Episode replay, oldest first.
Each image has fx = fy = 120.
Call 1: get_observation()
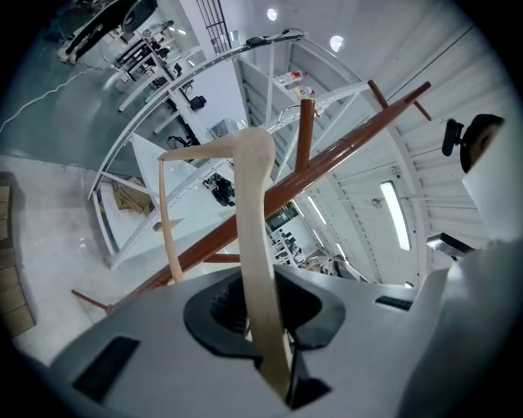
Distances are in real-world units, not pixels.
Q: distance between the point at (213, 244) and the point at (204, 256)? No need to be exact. Approx. 3 cm
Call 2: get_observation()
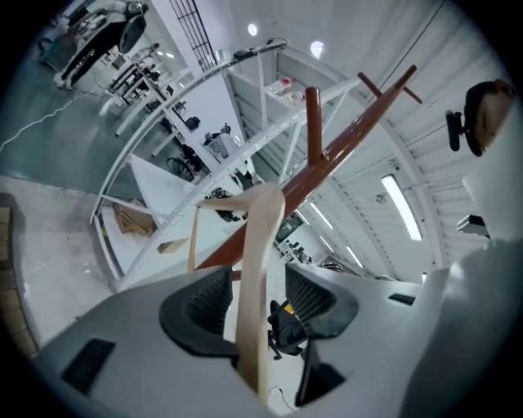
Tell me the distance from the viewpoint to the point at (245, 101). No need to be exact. Approx. 72 cm
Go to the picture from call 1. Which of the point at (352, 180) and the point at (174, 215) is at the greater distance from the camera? The point at (352, 180)
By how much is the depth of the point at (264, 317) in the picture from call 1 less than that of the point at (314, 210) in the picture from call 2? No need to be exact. 501 cm
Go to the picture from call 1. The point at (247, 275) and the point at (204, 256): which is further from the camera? The point at (204, 256)
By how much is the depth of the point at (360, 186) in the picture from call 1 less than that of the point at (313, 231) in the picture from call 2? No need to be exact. 262 cm
